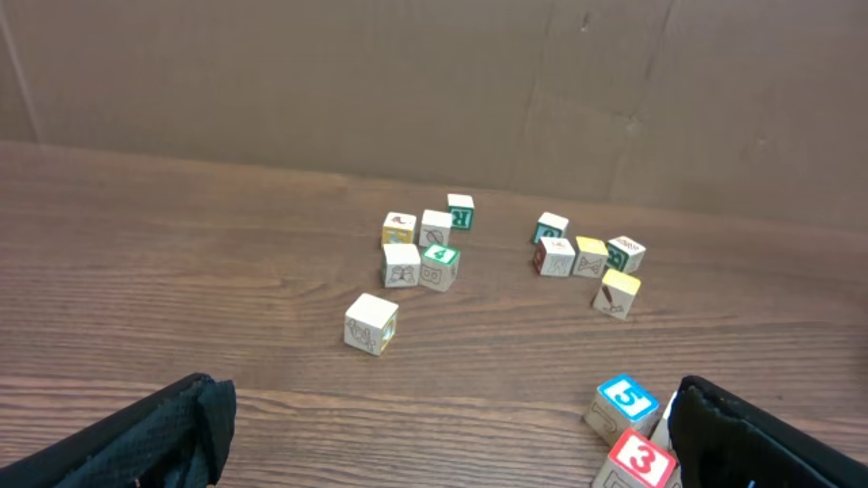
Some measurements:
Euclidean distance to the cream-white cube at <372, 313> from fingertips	23.2 cm
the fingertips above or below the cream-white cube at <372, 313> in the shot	Below
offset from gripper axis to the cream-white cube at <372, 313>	Left by 4.6 cm; down by 11.5 cm
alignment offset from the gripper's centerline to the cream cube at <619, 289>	Right by 16.6 cm; down by 13.8 cm
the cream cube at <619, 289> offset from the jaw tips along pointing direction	26.9 cm
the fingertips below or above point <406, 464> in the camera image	Above
